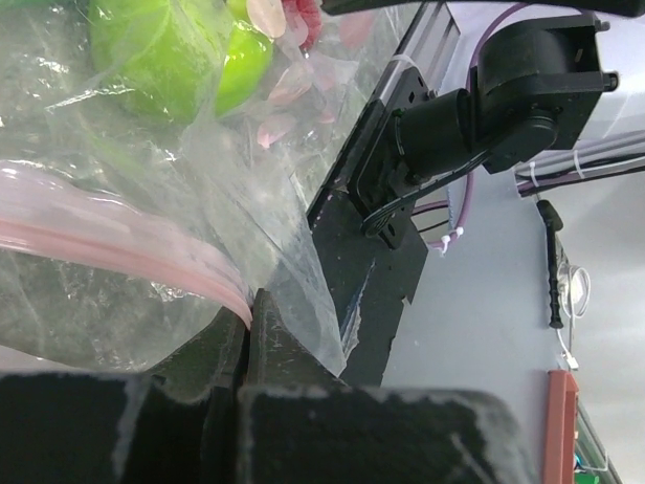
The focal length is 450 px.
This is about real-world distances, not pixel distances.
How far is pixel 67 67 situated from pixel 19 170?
2.20 inches

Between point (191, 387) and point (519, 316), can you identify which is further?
point (519, 316)

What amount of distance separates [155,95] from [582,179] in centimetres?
62.2

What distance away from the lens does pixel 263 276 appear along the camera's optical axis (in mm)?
259

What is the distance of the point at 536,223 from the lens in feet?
2.42

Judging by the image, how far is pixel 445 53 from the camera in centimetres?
55.8

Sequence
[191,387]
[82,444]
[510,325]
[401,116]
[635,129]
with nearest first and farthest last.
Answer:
[82,444] → [191,387] → [635,129] → [401,116] → [510,325]

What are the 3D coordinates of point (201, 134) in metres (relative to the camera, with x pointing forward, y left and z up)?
(0.236, 0.065, 0.057)

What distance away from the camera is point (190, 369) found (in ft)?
0.26

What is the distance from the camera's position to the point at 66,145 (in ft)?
0.60

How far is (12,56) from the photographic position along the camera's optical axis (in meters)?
0.17

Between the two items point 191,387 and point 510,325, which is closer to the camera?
point 191,387

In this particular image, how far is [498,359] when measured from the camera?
1.686ft

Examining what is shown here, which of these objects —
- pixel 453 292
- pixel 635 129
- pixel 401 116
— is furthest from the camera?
pixel 453 292

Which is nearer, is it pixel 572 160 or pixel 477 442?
pixel 477 442

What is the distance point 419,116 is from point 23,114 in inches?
11.35

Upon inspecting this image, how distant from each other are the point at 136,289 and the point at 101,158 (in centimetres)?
6.1

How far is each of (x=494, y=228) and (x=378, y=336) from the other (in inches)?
12.22

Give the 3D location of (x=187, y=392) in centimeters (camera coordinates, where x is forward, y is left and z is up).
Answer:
(6.6, 2.0, -2.3)

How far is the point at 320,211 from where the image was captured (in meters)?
0.31

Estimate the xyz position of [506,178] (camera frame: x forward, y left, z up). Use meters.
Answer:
(0.659, -0.254, 0.088)

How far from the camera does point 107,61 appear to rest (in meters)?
0.20

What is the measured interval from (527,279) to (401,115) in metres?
0.37
